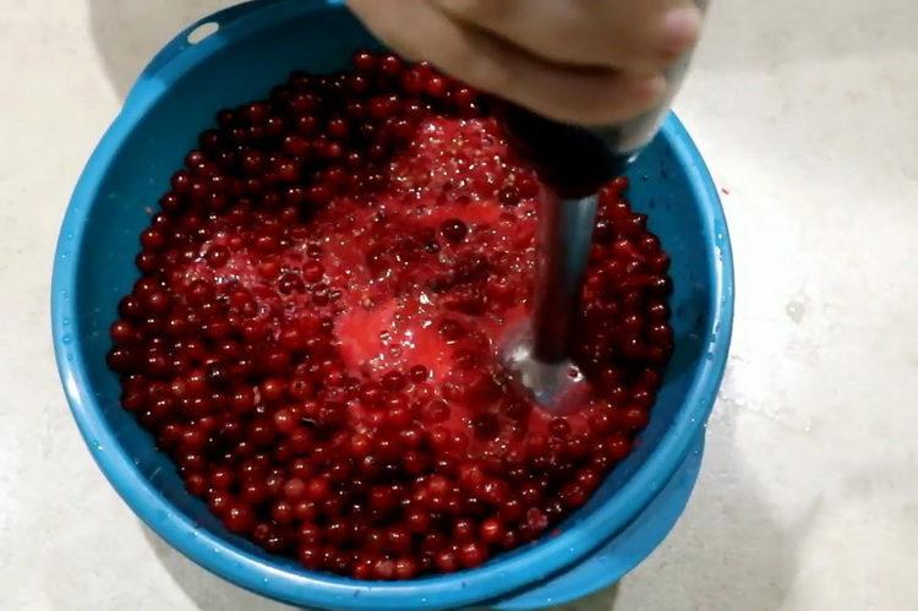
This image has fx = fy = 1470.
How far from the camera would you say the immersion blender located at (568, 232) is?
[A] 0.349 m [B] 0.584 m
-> B
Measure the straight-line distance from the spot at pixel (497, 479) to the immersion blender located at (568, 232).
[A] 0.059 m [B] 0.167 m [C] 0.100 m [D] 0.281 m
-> B
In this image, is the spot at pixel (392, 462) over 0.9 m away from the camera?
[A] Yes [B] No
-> B
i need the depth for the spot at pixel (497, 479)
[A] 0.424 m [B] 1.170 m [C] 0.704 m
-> C
